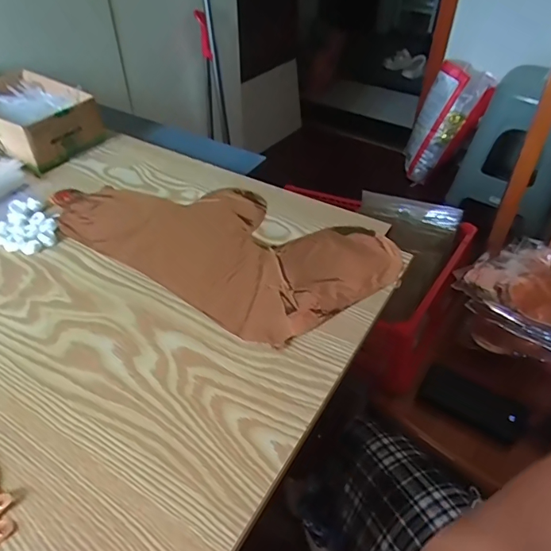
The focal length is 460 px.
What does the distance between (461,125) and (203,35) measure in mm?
1297

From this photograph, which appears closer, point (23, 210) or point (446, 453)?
point (23, 210)

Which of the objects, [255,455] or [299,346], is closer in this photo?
[255,455]

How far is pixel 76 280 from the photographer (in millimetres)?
501

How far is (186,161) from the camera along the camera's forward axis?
689mm

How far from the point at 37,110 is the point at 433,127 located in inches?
71.51

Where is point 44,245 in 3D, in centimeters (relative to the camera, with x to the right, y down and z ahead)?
(-27.5, -3.5, 54.2)

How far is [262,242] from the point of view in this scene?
554 mm

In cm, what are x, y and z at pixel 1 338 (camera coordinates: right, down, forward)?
(-26.6, 6.1, 44.3)

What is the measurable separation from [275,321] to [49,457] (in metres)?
0.22

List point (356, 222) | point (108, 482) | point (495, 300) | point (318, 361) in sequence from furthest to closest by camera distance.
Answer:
point (495, 300) → point (356, 222) → point (318, 361) → point (108, 482)

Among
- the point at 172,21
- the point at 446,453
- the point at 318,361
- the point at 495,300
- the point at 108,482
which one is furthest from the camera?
the point at 172,21

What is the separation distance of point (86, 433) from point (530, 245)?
0.89 metres

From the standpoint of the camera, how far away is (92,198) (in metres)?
0.62

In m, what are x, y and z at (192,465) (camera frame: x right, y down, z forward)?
(-0.064, 0.146, 0.350)

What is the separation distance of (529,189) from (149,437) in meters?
2.10

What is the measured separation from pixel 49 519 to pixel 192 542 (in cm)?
10.4

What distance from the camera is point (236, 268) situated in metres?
0.53

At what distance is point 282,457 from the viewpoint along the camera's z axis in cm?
35.2

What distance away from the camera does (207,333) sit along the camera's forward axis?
1.460 feet

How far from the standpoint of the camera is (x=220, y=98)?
1.37 m

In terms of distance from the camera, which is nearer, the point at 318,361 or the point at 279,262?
the point at 318,361

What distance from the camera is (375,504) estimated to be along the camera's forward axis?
1.770 ft
